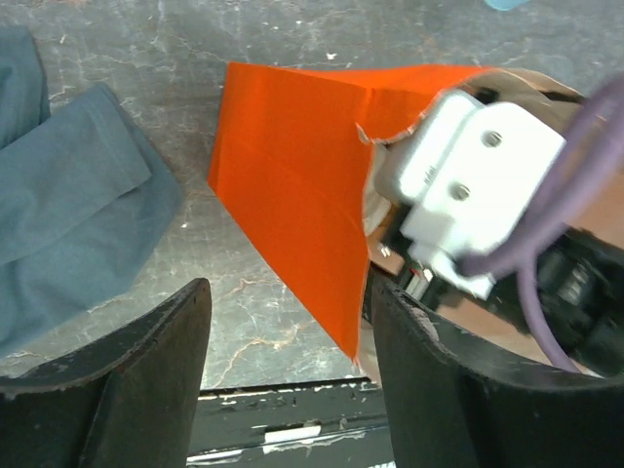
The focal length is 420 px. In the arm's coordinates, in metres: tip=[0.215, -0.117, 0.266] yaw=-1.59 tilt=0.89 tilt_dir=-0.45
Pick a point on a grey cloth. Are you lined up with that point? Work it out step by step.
Grey cloth: pixel (28, 204)
Where the gripper would land if lowered straight down: (162, 233)
Gap right in the image ≈ -0.096 m
Gap up in the image ≈ 0.027 m
Image right, in the arm's axes = (cos(yaw), sin(yaw)) = (cos(-1.59), sin(-1.59)) = (-0.019, -1.000)
Image up, in the arm's axes = (-sin(yaw), cos(yaw)) = (1.000, -0.019)
Move = gap right * image right + gap up * image up = -0.096 * (-0.019, -1.000) + 0.027 * (1.000, -0.019) = (0.029, 0.095) m
New position = tip + move = (0.215, -0.117) + (0.029, 0.095) = (0.244, -0.022) m
Length of the move = sqrt(0.029^2 + 0.095^2) = 0.099 m
Lined up (within 0.02 m)? 0.099 >= 0.02, so no
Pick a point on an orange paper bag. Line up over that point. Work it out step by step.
Orange paper bag: pixel (304, 117)
Where the gripper would land if lowered straight down: (162, 233)
Gap right in the image ≈ 0.044 m
Gap up in the image ≈ 0.073 m
Image right, in the arm's axes = (cos(yaw), sin(yaw)) = (cos(-1.59), sin(-1.59)) = (-0.019, -1.000)
Image up, in the arm's axes = (-sin(yaw), cos(yaw)) = (1.000, -0.019)
Move = gap right * image right + gap up * image up = 0.044 * (-0.019, -1.000) + 0.073 * (1.000, -0.019) = (0.072, -0.045) m
New position = tip + move = (0.215, -0.117) + (0.072, -0.045) = (0.287, -0.162) m
Length of the move = sqrt(0.072^2 + (-0.045)^2) = 0.085 m
Lined up before moving (within 0.02 m)? 0.085 >= 0.02, so no
